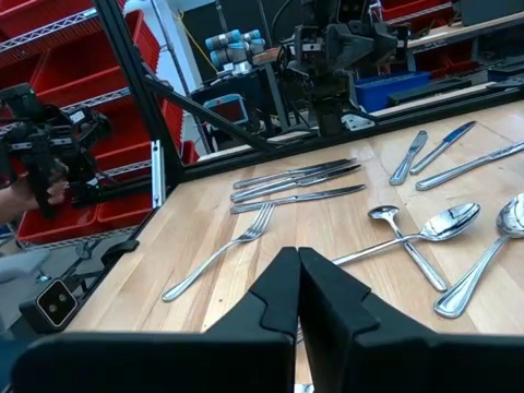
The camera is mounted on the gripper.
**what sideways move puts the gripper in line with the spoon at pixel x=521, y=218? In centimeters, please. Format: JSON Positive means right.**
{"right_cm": 23.5}

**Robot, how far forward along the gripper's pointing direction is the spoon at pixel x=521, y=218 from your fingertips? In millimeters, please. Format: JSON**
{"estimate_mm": 211}

